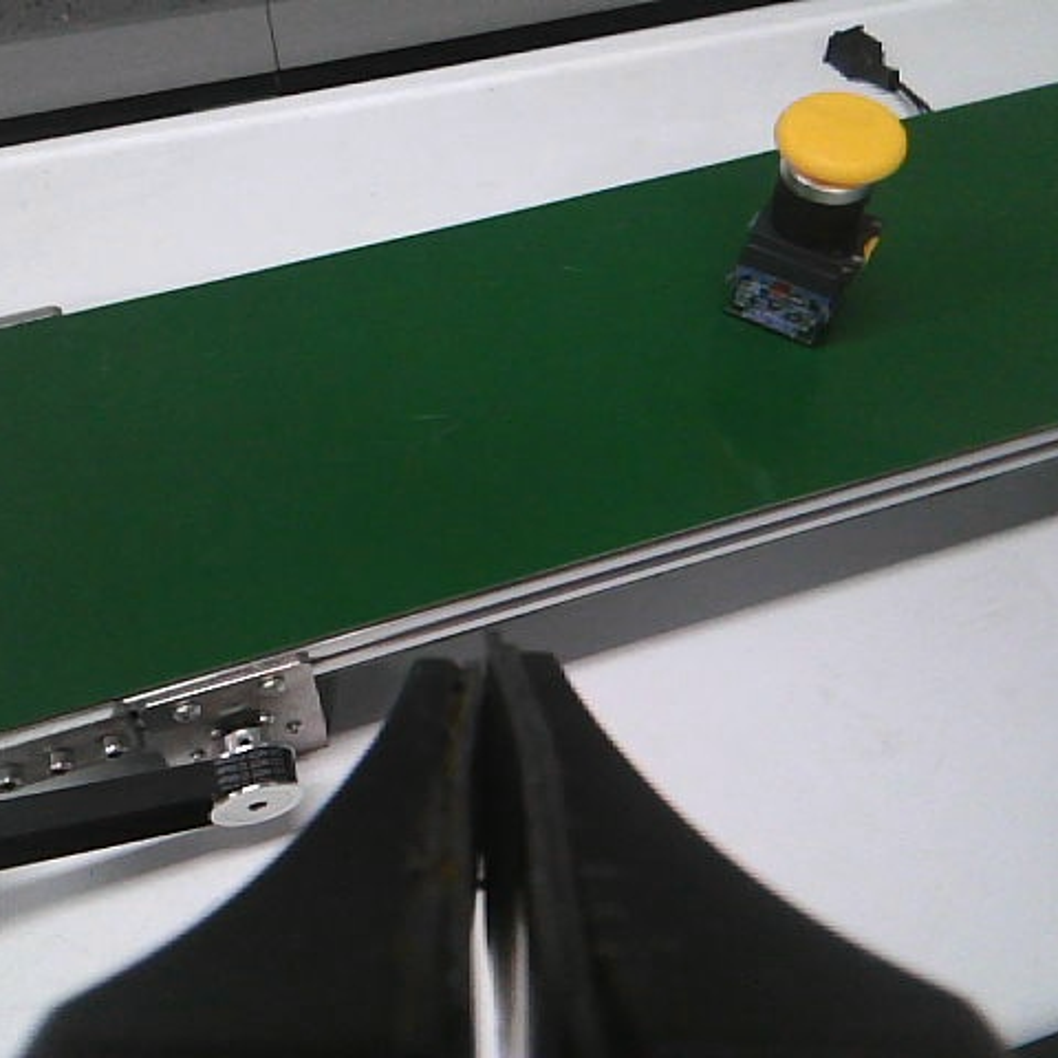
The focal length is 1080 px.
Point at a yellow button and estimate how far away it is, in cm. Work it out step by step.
Location: (836, 137)
Edge pixels: (776, 139), (904, 139)
Size in pixels = 904 - 776 = 128 px
True size ≈ 3.5 cm
Depth = focal length * true size / size in pixels = 1080 * 3.5 / 128 = 29.5 cm
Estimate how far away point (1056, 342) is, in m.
0.37
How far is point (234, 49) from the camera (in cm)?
52.7
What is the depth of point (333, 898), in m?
0.07
